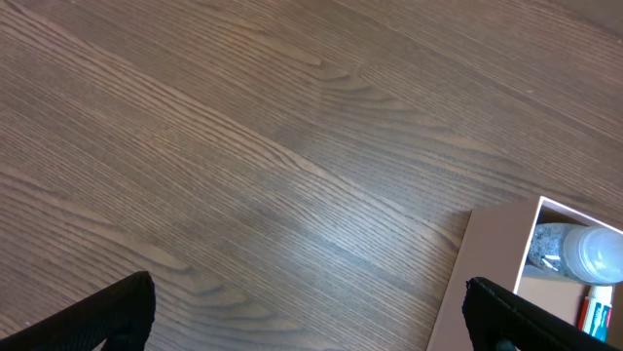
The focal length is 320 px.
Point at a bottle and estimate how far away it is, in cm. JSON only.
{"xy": [576, 252], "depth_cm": 24.0}
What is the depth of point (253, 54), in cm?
38.9
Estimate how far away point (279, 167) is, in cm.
36.0
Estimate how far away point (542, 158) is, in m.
0.392
